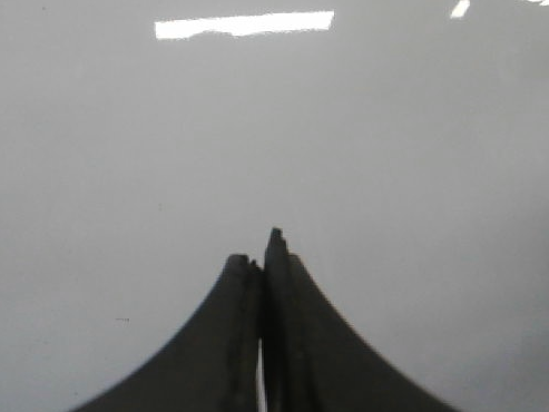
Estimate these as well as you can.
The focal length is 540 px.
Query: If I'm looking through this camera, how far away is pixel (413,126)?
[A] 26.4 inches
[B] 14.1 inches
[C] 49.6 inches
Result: B
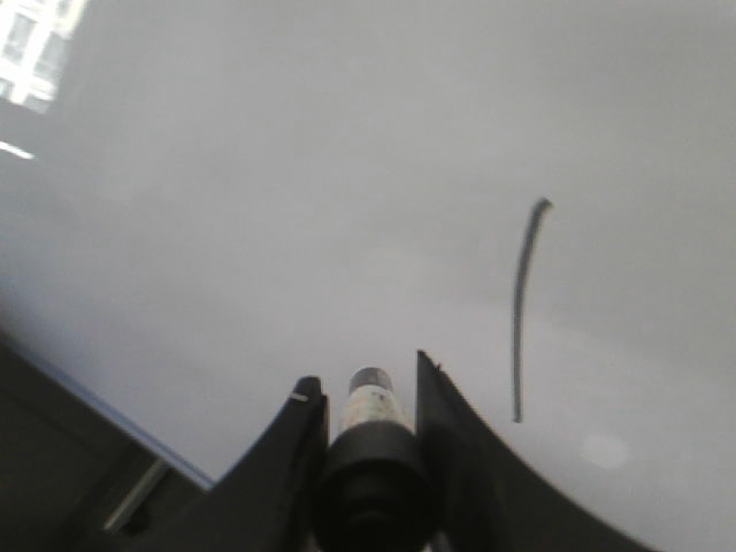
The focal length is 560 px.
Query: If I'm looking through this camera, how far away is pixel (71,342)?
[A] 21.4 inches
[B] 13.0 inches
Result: A
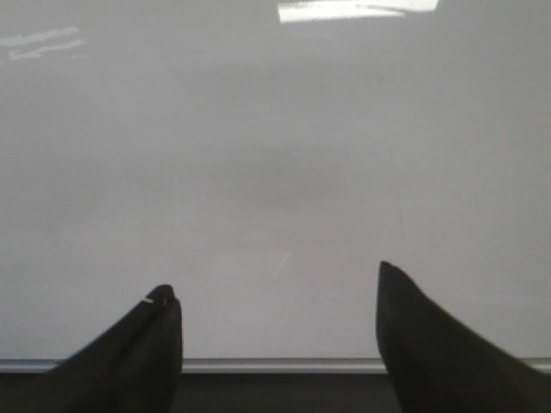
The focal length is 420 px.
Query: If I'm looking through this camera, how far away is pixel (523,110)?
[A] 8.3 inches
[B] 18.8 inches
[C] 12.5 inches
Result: C
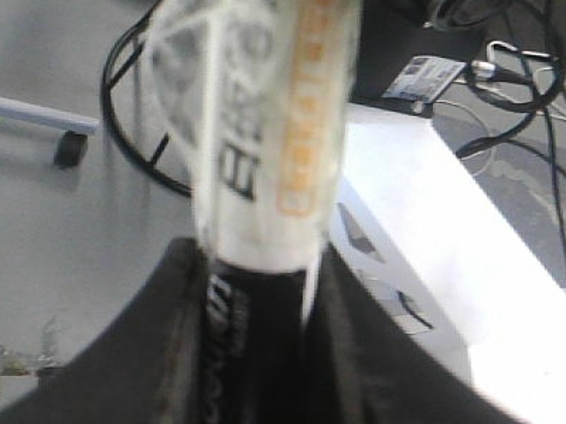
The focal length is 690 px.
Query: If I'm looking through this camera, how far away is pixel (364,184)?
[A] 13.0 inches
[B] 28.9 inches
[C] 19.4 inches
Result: C
